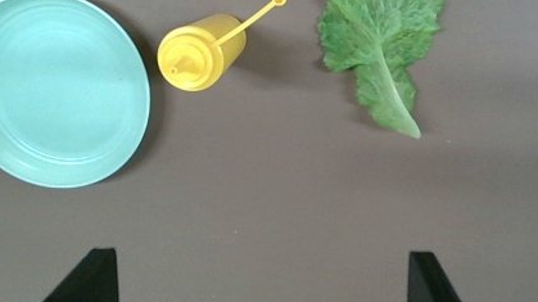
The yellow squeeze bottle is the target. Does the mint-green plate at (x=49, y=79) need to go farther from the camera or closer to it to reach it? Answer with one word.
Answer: closer
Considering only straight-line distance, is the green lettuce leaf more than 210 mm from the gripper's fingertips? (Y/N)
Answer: Y.
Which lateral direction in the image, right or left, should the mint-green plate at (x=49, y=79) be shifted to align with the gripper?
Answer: right
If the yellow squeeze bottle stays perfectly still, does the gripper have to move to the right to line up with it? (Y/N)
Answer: N.
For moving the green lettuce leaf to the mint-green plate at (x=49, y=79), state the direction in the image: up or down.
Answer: down
